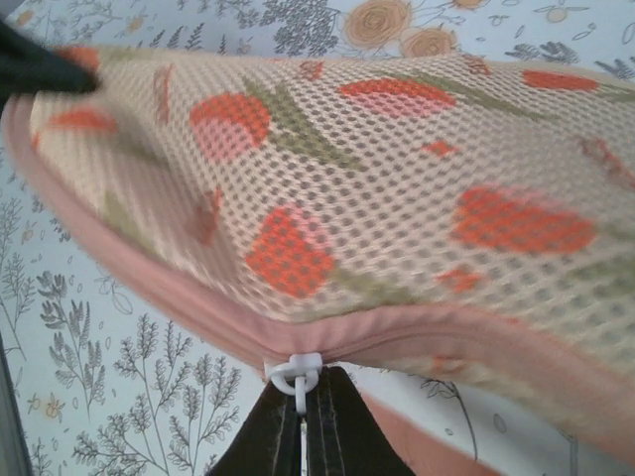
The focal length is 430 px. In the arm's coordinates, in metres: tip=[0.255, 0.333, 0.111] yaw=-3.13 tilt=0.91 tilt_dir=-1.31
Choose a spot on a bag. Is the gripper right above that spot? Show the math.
Bag: pixel (437, 217)
Where the gripper would land: (386, 413)
Error right in the image ≈ 0.031 m
Error up in the image ≈ 0.038 m
Image right, in the arm's axes = (cos(yaw), sin(yaw)) = (cos(-3.13), sin(-3.13)) = (-1.000, -0.012)
Image up, in the arm's axes = (-sin(yaw), cos(yaw)) = (0.012, -1.000)
Move = error right * image right + error up * image up = 0.031 * (-1.000, -0.012) + 0.038 * (0.012, -1.000) = (-0.031, -0.038) m
Goal = tip + move = (0.255, 0.333) + (-0.031, -0.038) = (0.224, 0.295) m
Length of the move = sqrt((-0.031)^2 + (-0.038)^2) = 0.049 m
Lined up (within 0.02 m)? 0.049 >= 0.02, so no
